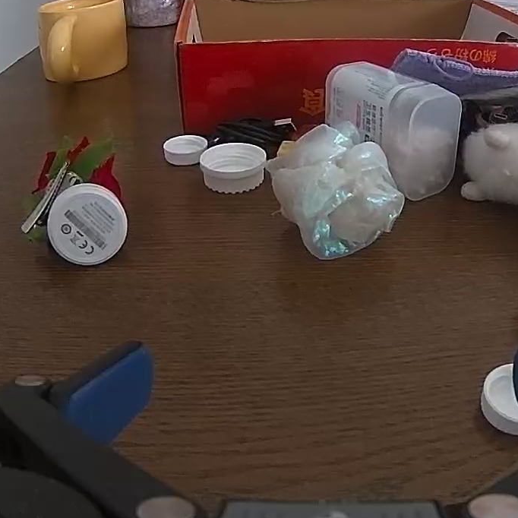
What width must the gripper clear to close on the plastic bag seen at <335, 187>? To fit around the plastic bag seen at <335, 187>, the fingers should spread 5.7 cm.
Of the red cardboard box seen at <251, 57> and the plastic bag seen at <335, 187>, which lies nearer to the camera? Between the red cardboard box seen at <251, 57> and the plastic bag seen at <335, 187>, the one more in the foreground is the plastic bag.
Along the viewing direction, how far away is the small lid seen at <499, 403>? The small lid seen at <499, 403> lies at roughly 19.2 cm from the camera.
